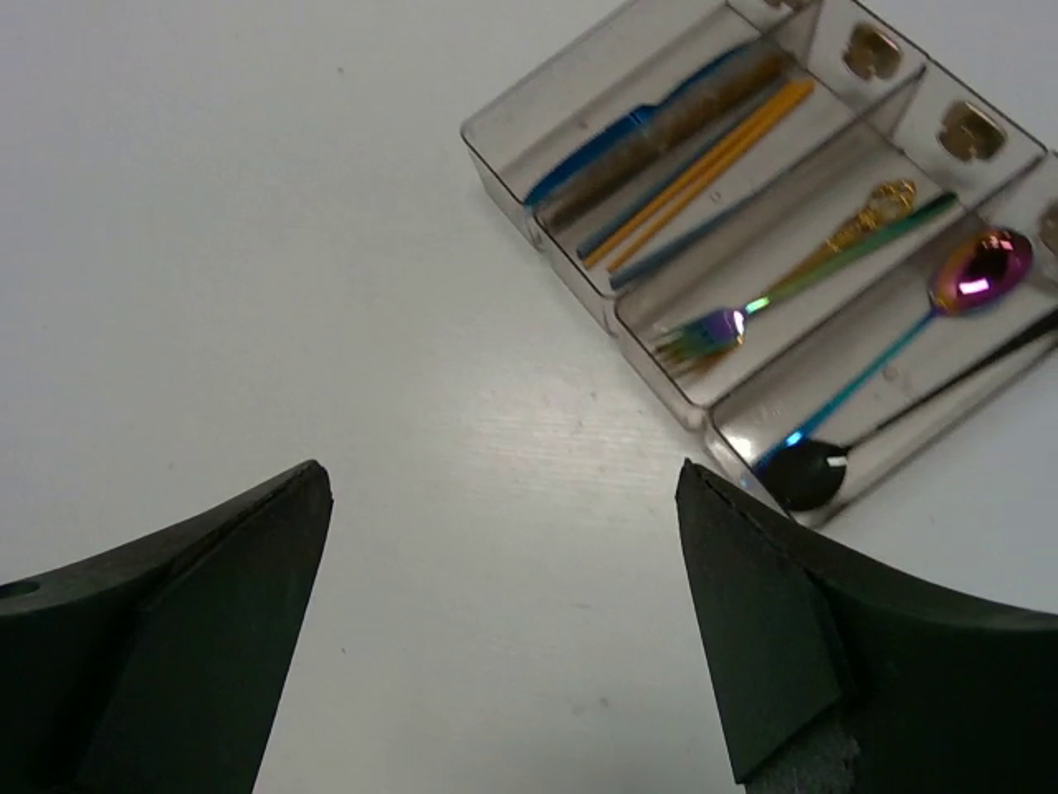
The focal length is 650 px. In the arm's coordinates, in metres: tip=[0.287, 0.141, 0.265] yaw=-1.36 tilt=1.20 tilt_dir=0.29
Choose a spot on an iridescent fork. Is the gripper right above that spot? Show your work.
Iridescent fork: at (711, 331)
Going straight down, the gripper lands at: (601, 561)
Offset right in the image ≈ 0.072 m
Offset up in the image ≈ 0.137 m
Image right, in the arm's axes = (cos(yaw), sin(yaw)) = (cos(-1.36), sin(-1.36)) = (0.209, -0.978)
Image up, in the arm's axes = (-sin(yaw), cos(yaw)) = (0.978, 0.209)
Move = offset right × image right + offset up × image up = 0.072 × (0.209, -0.978) + 0.137 × (0.978, 0.209) = (0.149, -0.042) m
New position = tip + move = (0.287, 0.141) + (0.149, -0.042) = (0.436, 0.099) m
Length of the move = √(0.149² + (-0.042)²) = 0.155 m
Lined up (within 0.02 m)? 0.155 ≥ 0.02, so no
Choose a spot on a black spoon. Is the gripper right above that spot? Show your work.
Black spoon: at (810, 475)
Going straight down, the gripper lands at: (601, 561)
Offset right in the image ≈ 0.120 m
Offset up in the image ≈ 0.044 m
Image right, in the arm's axes = (cos(yaw), sin(yaw)) = (cos(-1.36), sin(-1.36)) = (0.209, -0.978)
Image up, in the arm's axes = (-sin(yaw), cos(yaw)) = (0.978, 0.209)
Move = offset right × image right + offset up × image up = 0.120 × (0.209, -0.978) + 0.044 × (0.978, 0.209) = (0.068, -0.108) m
New position = tip + move = (0.287, 0.141) + (0.068, -0.108) = (0.355, 0.033) m
Length of the move = √(0.068² + (-0.108)²) = 0.128 m
Lined up (within 0.02 m)? 0.128 ≥ 0.02, so no
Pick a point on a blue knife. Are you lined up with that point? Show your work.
Blue knife: at (622, 133)
Going straight down, the gripper lands at: (601, 561)
Offset right in the image ≈ 0.024 m
Offset up in the image ≈ 0.279 m
Image right, in the arm's axes = (cos(yaw), sin(yaw)) = (cos(-1.36), sin(-1.36)) = (0.209, -0.978)
Image up, in the arm's axes = (-sin(yaw), cos(yaw)) = (0.978, 0.209)
Move = offset right × image right + offset up × image up = 0.024 × (0.209, -0.978) + 0.279 × (0.978, 0.209) = (0.278, 0.035) m
New position = tip + move = (0.287, 0.141) + (0.278, 0.035) = (0.565, 0.176) m
Length of the move = √(0.278² + 0.035²) = 0.280 m
Lined up (within 0.02 m)? 0.280 ≥ 0.02, so no
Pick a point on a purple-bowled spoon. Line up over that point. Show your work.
Purple-bowled spoon: at (984, 267)
Going straight down, the gripper lands at: (601, 561)
Offset right in the image ≈ 0.225 m
Offset up in the image ≈ 0.159 m
Image right, in the arm's axes = (cos(yaw), sin(yaw)) = (cos(-1.36), sin(-1.36)) = (0.209, -0.978)
Image up, in the arm's axes = (-sin(yaw), cos(yaw)) = (0.978, 0.209)
Move = offset right × image right + offset up × image up = 0.225 × (0.209, -0.978) + 0.159 × (0.978, 0.209) = (0.203, -0.187) m
New position = tip + move = (0.287, 0.141) + (0.203, -0.187) = (0.490, -0.046) m
Length of the move = √(0.203² + (-0.187)²) = 0.276 m
Already lined up (within 0.02 m)? 0.276 ≥ 0.02, so no
